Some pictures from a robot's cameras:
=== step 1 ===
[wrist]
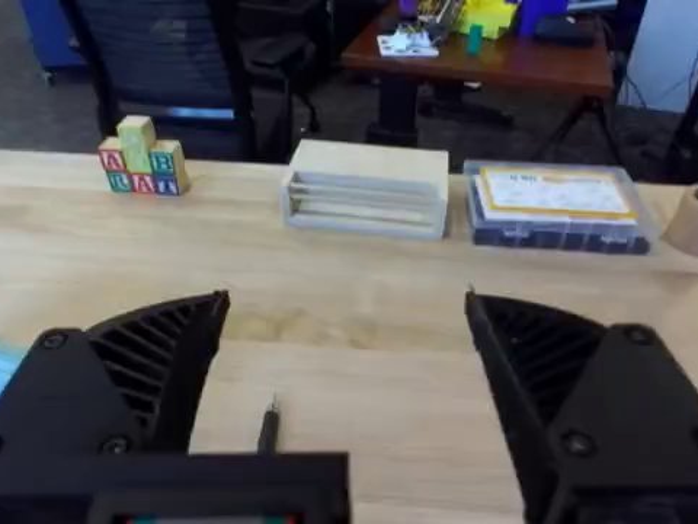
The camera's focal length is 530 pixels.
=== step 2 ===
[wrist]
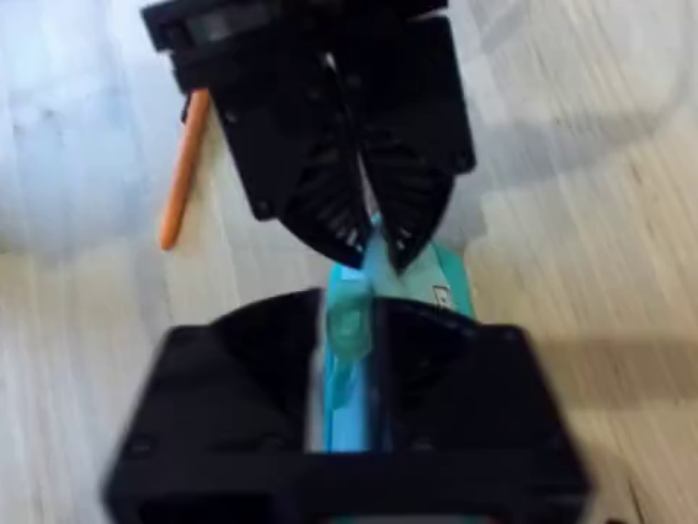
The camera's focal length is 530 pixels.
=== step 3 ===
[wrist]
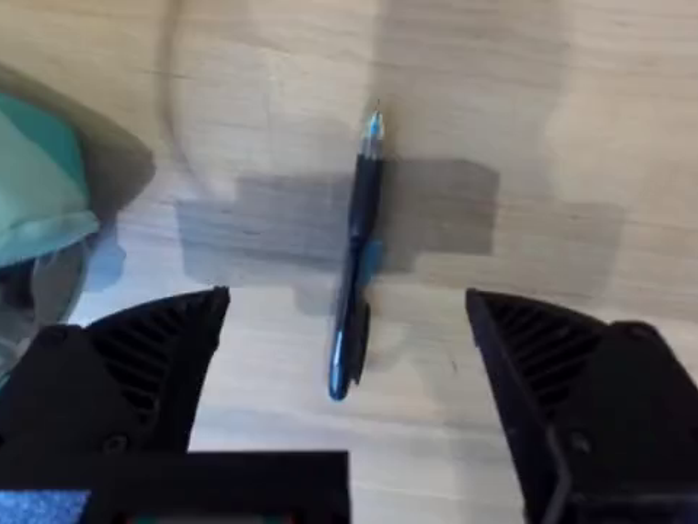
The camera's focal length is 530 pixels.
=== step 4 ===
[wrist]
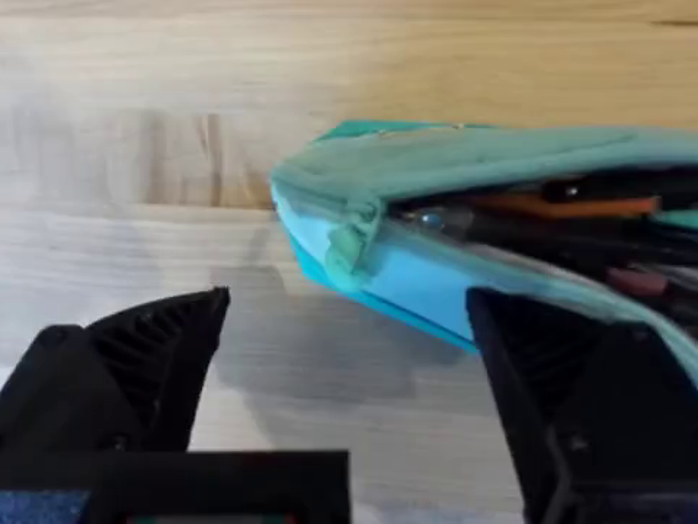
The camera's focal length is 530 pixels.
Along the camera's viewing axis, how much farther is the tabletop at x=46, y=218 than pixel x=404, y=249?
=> 104 mm
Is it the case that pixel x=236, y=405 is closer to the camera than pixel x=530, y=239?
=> no
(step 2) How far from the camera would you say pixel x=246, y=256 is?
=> 328 mm
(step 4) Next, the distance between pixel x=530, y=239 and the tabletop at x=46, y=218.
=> 240 mm
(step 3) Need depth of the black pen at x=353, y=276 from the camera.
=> 236 mm
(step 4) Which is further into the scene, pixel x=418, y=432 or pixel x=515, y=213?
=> pixel x=418, y=432
